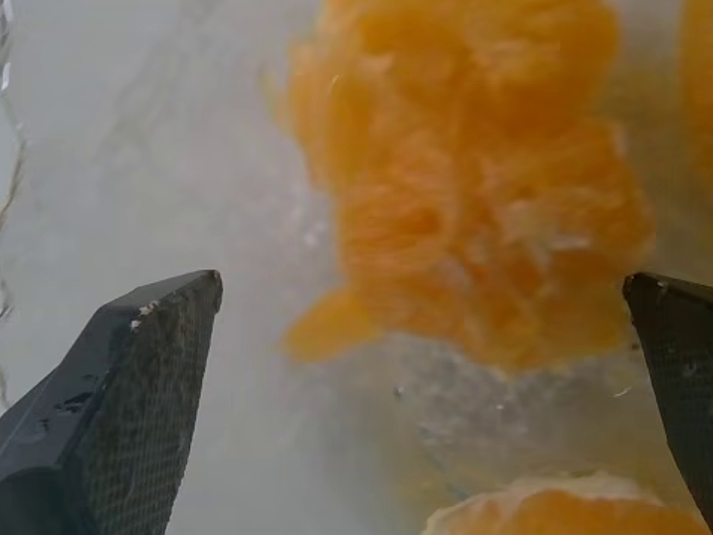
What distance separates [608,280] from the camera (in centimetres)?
9.2

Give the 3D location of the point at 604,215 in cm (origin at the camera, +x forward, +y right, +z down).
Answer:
(8.6, 3.7, -0.8)

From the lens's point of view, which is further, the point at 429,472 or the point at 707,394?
the point at 429,472

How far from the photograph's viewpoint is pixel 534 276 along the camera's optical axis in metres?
0.090

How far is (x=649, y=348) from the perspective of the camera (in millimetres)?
88

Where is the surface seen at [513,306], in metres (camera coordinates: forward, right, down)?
(0.093, 0.025, 0.006)

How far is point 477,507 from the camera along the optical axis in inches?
4.41

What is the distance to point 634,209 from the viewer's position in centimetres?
8.7

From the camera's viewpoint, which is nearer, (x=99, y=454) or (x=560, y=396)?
(x=99, y=454)

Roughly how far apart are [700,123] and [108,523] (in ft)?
0.310

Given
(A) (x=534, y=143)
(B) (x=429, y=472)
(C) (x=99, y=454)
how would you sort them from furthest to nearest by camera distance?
(B) (x=429, y=472) → (A) (x=534, y=143) → (C) (x=99, y=454)

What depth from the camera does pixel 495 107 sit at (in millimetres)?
85

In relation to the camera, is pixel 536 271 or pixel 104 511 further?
pixel 536 271

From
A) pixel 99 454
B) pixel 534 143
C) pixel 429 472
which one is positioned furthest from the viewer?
pixel 429 472

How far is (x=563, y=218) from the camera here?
8.6cm

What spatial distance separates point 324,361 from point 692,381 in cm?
7.9

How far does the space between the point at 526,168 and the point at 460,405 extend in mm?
52

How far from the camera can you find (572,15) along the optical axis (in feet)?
0.284

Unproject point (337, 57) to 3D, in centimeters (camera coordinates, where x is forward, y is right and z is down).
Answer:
(9.5, -0.3, -3.4)

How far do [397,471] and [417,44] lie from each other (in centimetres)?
9.3

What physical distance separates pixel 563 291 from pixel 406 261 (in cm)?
2.5

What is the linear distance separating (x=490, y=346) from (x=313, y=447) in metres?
0.064

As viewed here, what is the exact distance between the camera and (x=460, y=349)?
0.102 m
